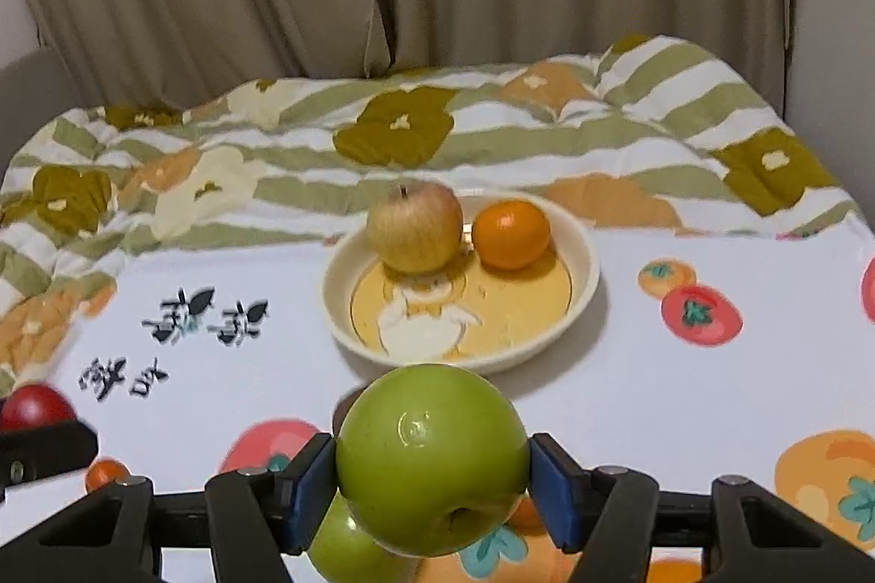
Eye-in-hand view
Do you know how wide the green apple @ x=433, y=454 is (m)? 0.045 m
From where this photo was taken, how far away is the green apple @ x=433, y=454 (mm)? 118 mm
